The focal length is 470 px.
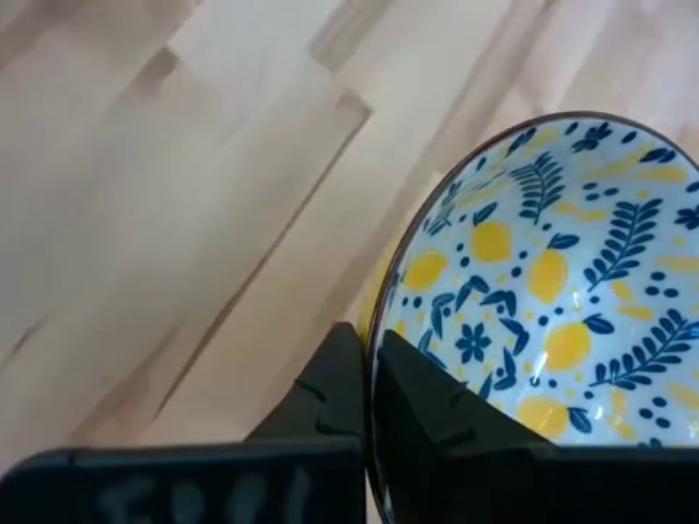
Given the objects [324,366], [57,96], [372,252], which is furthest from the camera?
[372,252]

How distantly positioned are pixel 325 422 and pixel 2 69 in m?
0.187

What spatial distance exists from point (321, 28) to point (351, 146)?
0.057 meters

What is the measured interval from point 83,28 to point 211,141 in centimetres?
6.4

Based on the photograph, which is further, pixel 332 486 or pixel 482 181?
pixel 482 181

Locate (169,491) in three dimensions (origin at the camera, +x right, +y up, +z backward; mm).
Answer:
(-14, -18, -35)

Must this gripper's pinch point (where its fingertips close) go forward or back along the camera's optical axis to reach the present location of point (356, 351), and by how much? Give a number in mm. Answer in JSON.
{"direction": "back", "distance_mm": 19}

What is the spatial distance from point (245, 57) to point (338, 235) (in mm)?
89

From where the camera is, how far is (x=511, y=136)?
0.107 meters

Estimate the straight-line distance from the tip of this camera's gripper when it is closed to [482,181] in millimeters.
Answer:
53

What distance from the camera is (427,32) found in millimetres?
247

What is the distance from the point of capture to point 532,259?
15.2 centimetres

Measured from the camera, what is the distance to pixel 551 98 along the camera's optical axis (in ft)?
0.921

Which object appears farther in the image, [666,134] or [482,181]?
[666,134]

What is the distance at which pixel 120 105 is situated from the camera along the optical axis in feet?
0.600

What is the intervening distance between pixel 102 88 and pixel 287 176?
8.1 cm

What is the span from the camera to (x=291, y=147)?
0.212 metres

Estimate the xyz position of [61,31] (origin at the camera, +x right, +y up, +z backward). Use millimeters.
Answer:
(-111, 89, -176)

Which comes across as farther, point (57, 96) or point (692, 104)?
point (692, 104)

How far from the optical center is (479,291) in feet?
0.495

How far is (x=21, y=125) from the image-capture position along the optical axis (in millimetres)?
168

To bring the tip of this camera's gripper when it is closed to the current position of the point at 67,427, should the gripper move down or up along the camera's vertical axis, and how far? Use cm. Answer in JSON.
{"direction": "down", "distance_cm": 4.1}

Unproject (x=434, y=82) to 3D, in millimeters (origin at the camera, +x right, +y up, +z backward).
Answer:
(44, 94, -247)

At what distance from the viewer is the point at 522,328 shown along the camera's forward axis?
158 mm

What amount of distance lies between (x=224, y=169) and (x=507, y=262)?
0.120 meters

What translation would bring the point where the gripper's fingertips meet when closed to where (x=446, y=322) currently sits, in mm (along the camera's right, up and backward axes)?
(24, 1, -38)

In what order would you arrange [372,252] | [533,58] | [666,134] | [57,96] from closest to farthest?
[57,96], [372,252], [533,58], [666,134]
